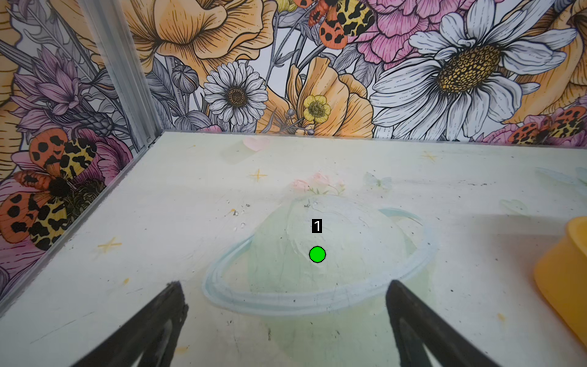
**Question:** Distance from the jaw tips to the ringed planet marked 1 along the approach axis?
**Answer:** Around 112mm.

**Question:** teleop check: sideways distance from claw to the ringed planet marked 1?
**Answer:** Right by 36mm.

